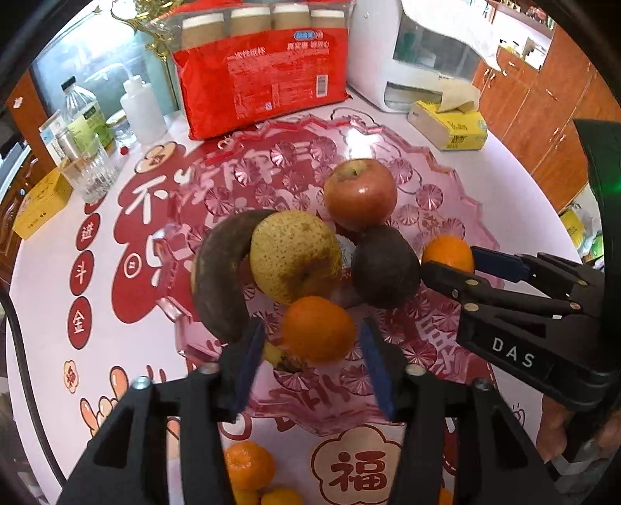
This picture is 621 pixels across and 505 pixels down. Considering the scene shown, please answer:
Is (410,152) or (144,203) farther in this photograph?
(144,203)

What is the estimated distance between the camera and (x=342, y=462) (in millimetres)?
144

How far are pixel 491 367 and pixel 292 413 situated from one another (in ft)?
0.709

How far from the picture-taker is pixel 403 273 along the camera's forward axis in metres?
0.163

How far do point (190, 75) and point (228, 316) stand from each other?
30.0 cm

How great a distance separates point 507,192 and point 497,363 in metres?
0.399

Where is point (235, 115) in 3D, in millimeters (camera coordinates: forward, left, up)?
(286, 107, 214)

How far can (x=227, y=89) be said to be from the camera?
244 millimetres

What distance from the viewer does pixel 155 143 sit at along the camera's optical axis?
31.0cm

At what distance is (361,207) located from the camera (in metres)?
0.193

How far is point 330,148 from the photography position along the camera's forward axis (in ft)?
0.772

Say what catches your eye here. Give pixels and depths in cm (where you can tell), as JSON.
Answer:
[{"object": "blackened banana", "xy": [221, 279], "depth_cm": 14.2}, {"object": "speckled yellow pear", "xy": [295, 256], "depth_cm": 14.5}, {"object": "red apple", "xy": [361, 194], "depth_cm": 18.9}, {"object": "pink cut-pattern plastic fruit tray", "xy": [446, 171], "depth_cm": 20.0}, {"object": "mandarin", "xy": [317, 329]}, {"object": "dark round fruit", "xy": [385, 267], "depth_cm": 16.3}]

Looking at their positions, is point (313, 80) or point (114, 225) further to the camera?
point (313, 80)

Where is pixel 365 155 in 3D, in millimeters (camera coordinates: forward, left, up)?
(234, -60, 117)

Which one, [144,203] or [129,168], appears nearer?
[144,203]

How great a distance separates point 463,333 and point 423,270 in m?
0.073

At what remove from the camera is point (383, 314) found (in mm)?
189

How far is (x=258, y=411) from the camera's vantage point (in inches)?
4.12
